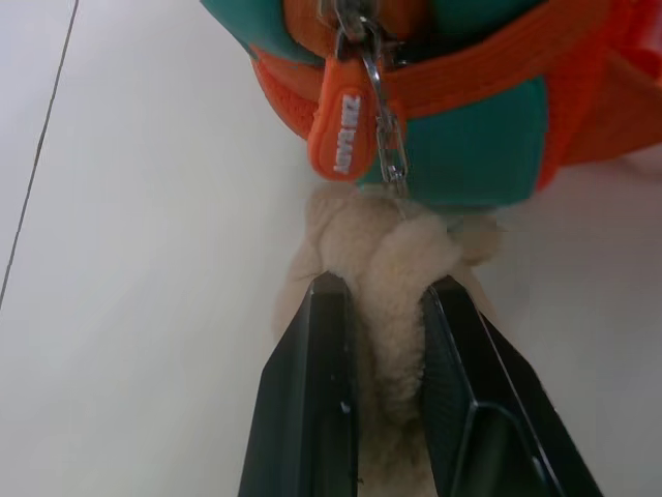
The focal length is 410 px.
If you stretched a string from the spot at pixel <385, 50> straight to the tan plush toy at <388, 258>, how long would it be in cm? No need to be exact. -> 4 centimetres
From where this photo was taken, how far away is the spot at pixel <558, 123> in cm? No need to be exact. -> 9 centimetres
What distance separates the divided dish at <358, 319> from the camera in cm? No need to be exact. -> Not visible
